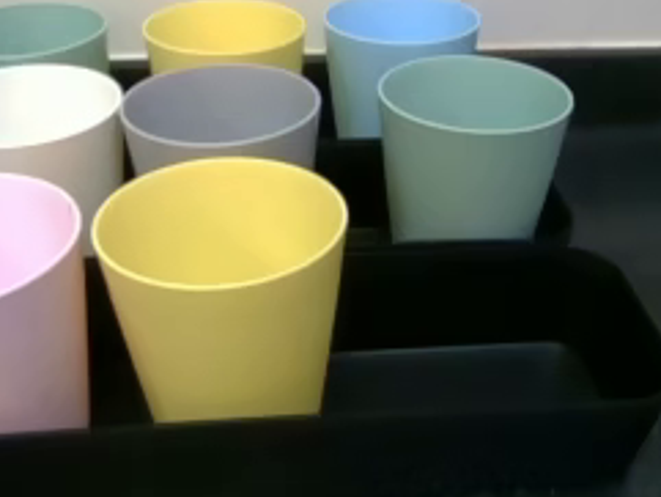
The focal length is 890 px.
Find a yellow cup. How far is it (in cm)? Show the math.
Position in the image: (218, 229)
Edges: (216, 160), (227, 416)
Size in the image = √((227 − 216)² + (416 − 160)²) = 256 px
Real size ≈ 8.3 cm
Depth = focal length × real size / size in the image = 890 × 8.3 / 256 = 28.9 cm
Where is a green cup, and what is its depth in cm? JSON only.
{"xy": [17, 34], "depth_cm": 43.0}
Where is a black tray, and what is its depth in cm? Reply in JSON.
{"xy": [503, 366], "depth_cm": 33.8}
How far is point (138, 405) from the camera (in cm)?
31.0
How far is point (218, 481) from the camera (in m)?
0.270
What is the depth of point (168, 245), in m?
0.288
